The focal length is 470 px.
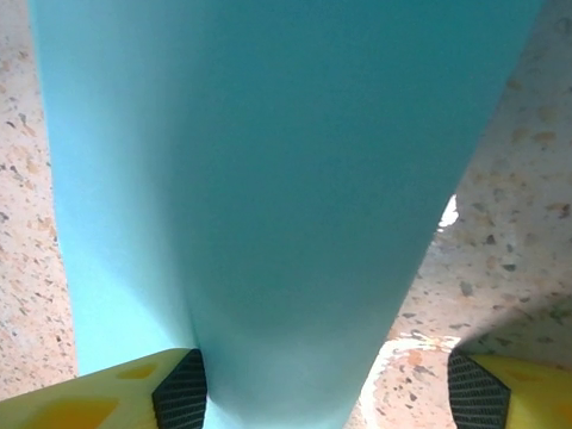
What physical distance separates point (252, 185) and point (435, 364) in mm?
51

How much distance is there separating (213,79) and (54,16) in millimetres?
37

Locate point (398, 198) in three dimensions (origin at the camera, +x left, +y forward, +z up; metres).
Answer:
(-0.018, 0.074, 0.003)

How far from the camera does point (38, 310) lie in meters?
0.159

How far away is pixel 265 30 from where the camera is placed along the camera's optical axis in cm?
6.9

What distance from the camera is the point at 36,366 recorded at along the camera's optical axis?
0.606ft

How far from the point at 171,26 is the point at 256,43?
0.053 feet

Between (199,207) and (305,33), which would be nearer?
(305,33)

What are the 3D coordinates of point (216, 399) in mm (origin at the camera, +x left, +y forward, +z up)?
(17, 120, -46)

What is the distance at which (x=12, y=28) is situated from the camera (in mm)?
97

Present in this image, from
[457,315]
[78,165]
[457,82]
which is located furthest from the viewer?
[78,165]

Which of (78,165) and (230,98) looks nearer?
(230,98)

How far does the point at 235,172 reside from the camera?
3.35 inches

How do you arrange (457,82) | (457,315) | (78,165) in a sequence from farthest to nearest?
(78,165) > (457,315) > (457,82)

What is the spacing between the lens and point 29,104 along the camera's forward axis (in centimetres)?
10.7

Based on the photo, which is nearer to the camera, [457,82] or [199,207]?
[457,82]

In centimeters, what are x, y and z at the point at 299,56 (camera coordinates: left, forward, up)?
(-0.2, 6.8, 2.3)

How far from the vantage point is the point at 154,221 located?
0.103 meters

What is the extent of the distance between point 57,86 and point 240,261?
5.2 cm

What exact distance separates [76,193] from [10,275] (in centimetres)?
6.2

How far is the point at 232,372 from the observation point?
112mm

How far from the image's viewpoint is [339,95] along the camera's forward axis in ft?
0.225

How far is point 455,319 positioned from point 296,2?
61mm
